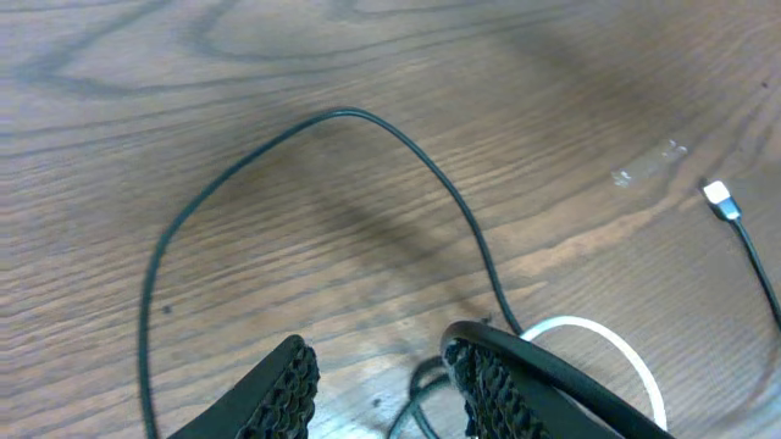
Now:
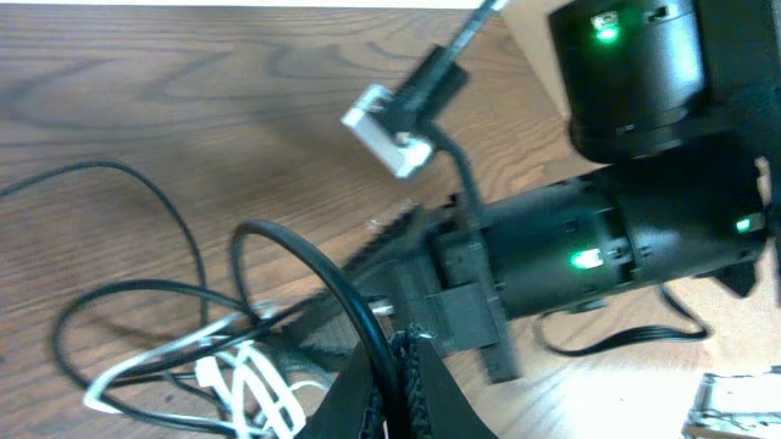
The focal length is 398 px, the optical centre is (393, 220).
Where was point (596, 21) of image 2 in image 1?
moved
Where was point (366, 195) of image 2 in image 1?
[612, 136]
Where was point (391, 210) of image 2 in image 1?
[646, 158]
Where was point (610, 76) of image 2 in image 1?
moved
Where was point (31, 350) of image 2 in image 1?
[233, 328]
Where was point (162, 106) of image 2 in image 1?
[353, 26]
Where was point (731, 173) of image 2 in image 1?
moved
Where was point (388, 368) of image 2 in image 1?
on the gripper
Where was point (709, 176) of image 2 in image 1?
moved
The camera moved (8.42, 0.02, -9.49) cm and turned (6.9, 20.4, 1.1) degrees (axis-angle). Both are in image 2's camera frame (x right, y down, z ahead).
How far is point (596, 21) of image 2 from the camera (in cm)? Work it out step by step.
Same point in image 1: it moved, so can't triangulate
Depth ≈ 13.2 cm
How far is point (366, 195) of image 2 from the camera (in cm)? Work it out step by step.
Same point in image 1: (612, 136)
Lens distortion: small
With the camera's turn undone = (612, 136) rotated by (-6.9, -20.4, -1.1) degrees = (449, 190)
Disparity in x = 449 - 366 = 83 px
Pixels from centre = 449 - 393 = 56 px
Depth = (focal length · move right - pixels from centre · move ahead) / disparity = (398 · 8.42 - 56 · (-9.49)) / 83 = (3351.16 - (-531.44)) / 83 = 3882.6 / 83 = 46.8 cm
